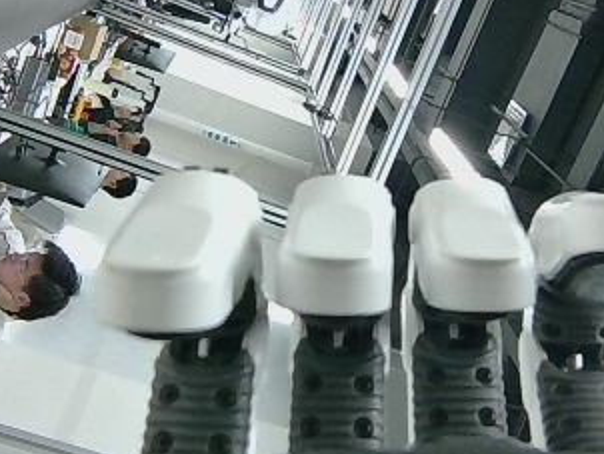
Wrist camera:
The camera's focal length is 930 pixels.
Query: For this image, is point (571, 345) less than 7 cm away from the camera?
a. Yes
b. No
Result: b
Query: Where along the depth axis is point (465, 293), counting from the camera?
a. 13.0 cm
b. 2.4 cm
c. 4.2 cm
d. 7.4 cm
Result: a
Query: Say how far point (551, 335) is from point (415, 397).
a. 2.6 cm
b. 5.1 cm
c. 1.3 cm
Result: a
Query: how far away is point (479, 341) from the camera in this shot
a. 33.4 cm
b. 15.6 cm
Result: b
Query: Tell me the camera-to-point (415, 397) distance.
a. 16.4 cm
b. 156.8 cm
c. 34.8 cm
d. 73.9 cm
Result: a
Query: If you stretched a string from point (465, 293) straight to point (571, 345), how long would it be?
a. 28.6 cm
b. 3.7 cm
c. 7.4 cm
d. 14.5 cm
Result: b
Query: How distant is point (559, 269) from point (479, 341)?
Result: 1.8 cm
